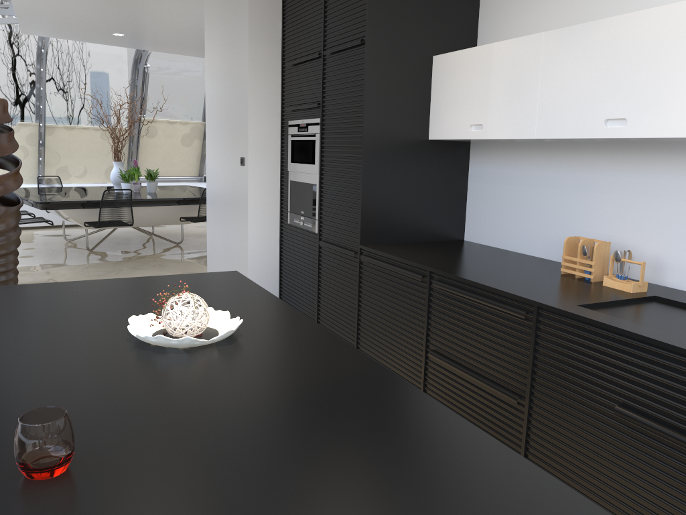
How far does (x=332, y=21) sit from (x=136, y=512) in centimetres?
356

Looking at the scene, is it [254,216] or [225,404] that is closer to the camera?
[225,404]

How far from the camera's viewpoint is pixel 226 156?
5373mm

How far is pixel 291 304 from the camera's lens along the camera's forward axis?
487 cm

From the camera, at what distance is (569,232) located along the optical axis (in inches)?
129

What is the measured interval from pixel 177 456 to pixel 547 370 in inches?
67.0

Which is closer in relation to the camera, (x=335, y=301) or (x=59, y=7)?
(x=335, y=301)

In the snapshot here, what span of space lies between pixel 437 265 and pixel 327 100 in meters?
1.59

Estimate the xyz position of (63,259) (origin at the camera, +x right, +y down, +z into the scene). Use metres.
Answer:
(-3.50, 0.02, 7.45)

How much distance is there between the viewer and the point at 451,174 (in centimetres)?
395

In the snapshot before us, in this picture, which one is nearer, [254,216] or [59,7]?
[254,216]

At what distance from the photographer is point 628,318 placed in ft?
7.37

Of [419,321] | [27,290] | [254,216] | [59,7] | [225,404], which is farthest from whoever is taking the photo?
[59,7]

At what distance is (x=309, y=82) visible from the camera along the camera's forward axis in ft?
14.1

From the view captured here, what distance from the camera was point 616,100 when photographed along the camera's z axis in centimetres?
256

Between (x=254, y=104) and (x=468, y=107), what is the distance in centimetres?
194

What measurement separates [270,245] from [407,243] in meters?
1.52

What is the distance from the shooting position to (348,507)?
97 centimetres

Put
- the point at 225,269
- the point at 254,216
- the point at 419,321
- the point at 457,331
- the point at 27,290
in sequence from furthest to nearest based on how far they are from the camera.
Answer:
1. the point at 225,269
2. the point at 254,216
3. the point at 419,321
4. the point at 457,331
5. the point at 27,290

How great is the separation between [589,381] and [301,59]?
3120 millimetres

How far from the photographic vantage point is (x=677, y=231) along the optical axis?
8.88 ft

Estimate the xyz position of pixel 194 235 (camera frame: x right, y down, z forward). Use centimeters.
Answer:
(-245, -37, 982)

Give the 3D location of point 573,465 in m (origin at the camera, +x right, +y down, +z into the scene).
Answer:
(0.88, 0.80, 2.28)
